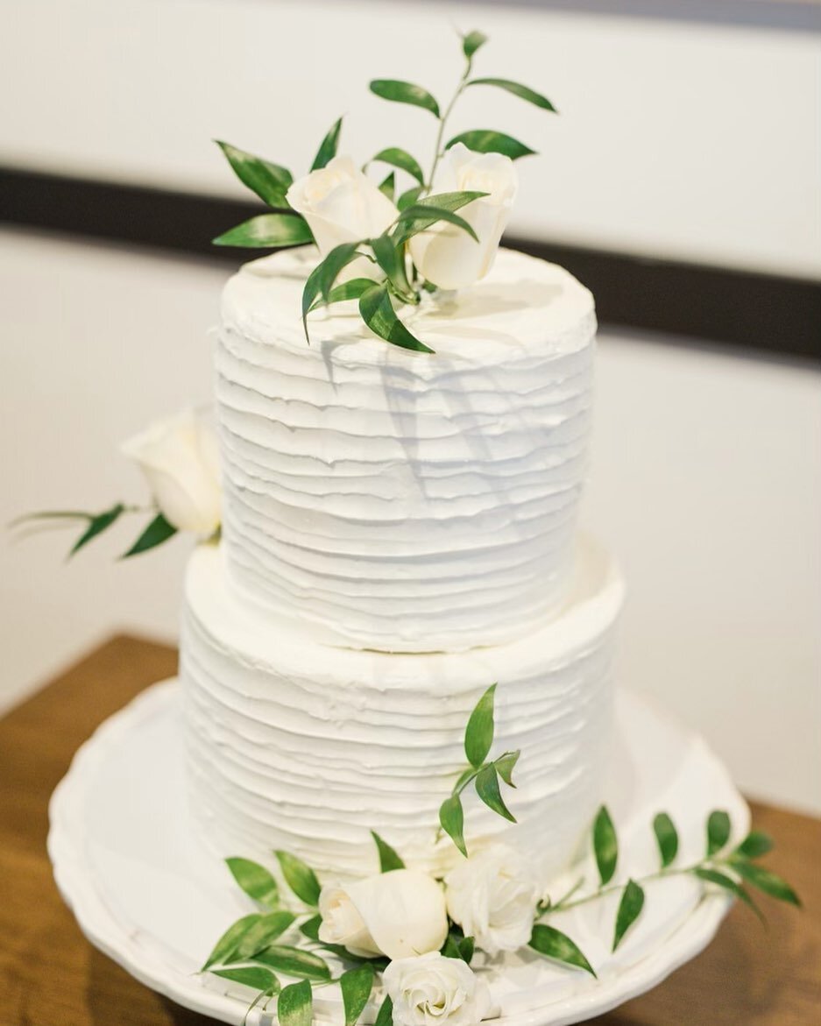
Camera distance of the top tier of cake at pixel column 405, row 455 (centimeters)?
Maybe 76.1 centimeters.

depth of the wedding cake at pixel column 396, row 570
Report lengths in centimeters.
78.1 centimeters from the camera.

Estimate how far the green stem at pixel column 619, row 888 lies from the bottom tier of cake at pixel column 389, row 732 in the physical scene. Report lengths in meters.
Approximately 0.145 meters.

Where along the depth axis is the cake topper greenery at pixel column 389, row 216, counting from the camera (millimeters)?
It's 784 millimeters away.

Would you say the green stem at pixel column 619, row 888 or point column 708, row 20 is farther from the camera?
Point column 708, row 20.

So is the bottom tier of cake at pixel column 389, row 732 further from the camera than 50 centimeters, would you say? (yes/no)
yes

